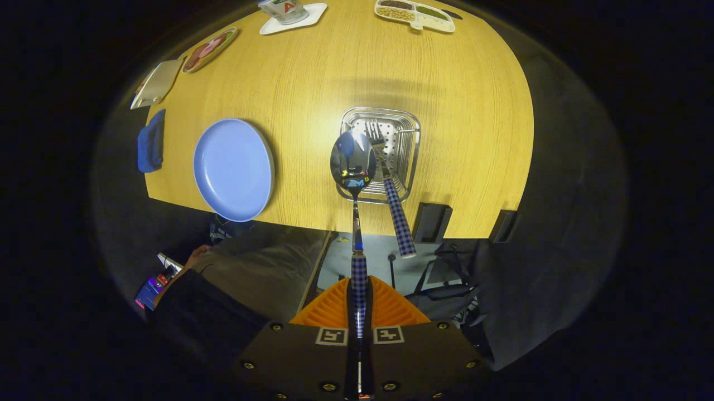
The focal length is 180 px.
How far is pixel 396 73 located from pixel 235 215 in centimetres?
39.5

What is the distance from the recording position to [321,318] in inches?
3.10

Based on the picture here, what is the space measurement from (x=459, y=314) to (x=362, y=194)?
3.220 ft

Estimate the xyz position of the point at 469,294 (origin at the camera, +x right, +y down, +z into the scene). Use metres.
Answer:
(0.533, 0.490, 0.679)

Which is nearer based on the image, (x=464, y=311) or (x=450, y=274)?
(x=464, y=311)

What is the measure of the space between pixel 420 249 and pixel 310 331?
1258 millimetres

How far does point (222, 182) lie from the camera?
283mm

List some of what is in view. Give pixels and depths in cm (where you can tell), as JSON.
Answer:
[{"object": "wire cutlery holder", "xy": [410, 131]}, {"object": "spoon", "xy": [354, 165], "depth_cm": 15.4}, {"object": "wooden table", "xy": [346, 56]}]

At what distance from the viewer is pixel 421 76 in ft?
0.643

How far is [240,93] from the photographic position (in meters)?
0.212

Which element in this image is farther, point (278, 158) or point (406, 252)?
point (278, 158)

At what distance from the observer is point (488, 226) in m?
0.295

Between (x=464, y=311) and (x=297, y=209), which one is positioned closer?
(x=297, y=209)

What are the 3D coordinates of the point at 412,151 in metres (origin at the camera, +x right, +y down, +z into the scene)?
(0.075, -0.094, 0.248)

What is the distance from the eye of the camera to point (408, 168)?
0.854ft

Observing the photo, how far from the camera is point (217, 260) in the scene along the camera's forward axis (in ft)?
0.990

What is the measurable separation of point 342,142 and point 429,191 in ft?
0.605

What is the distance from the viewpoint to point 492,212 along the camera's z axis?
283mm
